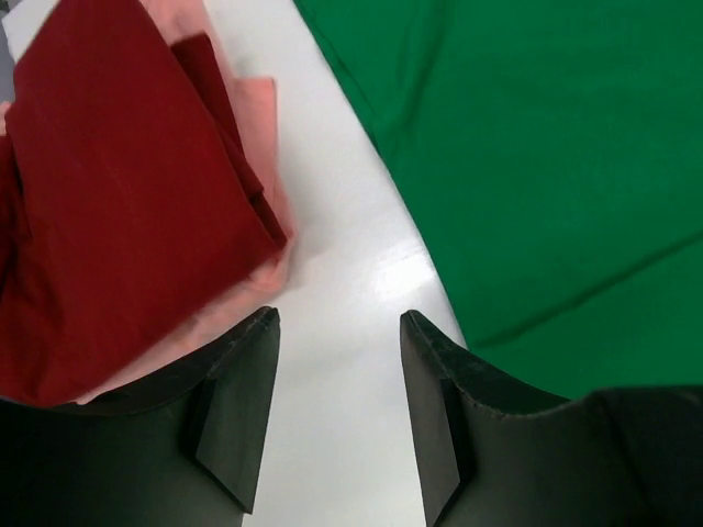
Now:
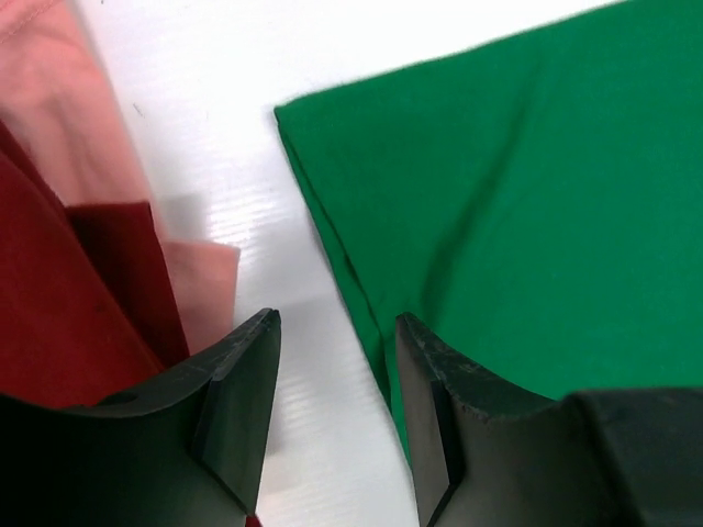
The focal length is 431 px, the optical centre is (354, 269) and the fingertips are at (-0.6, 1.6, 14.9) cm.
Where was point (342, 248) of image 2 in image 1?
[336, 56]
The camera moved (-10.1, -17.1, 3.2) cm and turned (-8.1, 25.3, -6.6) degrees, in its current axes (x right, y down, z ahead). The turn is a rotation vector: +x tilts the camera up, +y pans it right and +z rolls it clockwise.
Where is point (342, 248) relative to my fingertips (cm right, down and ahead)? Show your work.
Same point in image 1: (336, 56)
Lens distortion: small
Without the rotation = (336, 56) rotated by (8.1, -25.3, 6.6) degrees = (152, -72)
Disparity in y = -72 − 248 = -320 px
Pixels from centre = -72 − 269 = -341 px
Depth = (focal length × move down − pixels from centre × move ahead) ÷ disparity = (431 × (-17.1) − (-341) × 3.2) ÷ (-320) = (-7370.1 − (-1091.2)) ÷ (-320) = -6278.9 ÷ (-320) = 19.6 cm
Right of the camera = (x − centre x) × depth ÷ focal length = (342 − 354) × 19.6 ÷ 431 = -0.5 cm
Down from the camera = (y − centre y) × depth ÷ focal length = (248 − 269) × 19.6 ÷ 431 = -1.0 cm
Offset = (right, down, depth) − fingertips = (-0.5, -1.0, 19.6) − (-0.6, 1.6, 14.9) = (0.1, -2.6, 4.7) cm
Between the fingers? no
